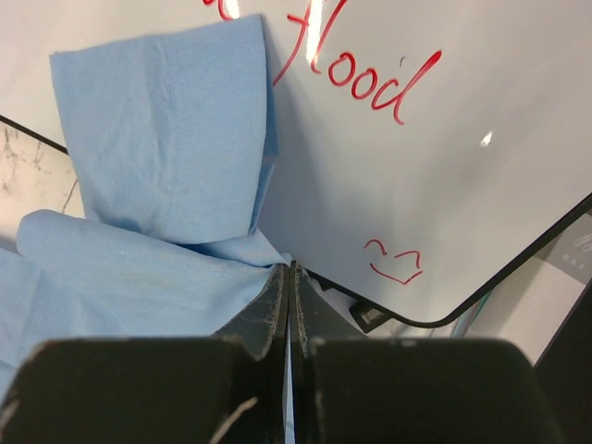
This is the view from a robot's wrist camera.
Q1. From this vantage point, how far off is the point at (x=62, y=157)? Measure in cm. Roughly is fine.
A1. 29

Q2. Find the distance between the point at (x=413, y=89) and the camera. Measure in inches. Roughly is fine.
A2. 7

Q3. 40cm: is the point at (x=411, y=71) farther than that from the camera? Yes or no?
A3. no

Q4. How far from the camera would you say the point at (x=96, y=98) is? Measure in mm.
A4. 215

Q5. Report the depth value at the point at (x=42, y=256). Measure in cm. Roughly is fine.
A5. 19

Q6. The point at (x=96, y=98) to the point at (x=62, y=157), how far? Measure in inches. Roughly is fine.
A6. 4

